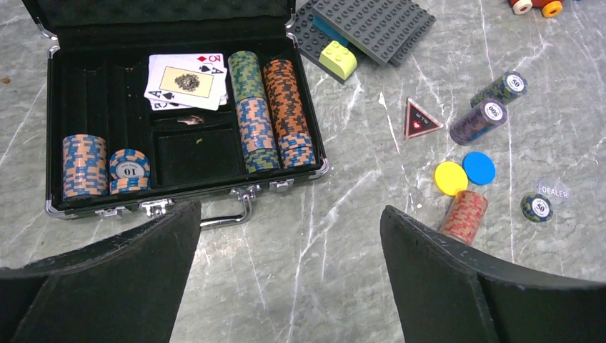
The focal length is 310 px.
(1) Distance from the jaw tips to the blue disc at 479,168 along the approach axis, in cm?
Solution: Around 20.7 centimetres forward.
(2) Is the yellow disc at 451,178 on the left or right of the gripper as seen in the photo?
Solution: Right.
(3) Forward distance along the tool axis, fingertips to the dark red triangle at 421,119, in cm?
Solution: That'd be 27.0 centimetres.
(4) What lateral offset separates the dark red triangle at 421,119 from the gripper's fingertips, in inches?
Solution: Roughly 7.1 inches to the right.
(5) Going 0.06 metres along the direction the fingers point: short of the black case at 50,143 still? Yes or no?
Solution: yes
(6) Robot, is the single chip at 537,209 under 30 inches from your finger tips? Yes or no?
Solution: yes
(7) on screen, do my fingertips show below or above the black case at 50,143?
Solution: The fingertips appear below the black case at 50,143 in the photo.
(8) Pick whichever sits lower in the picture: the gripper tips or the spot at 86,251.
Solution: The spot at 86,251 is lower in the picture.
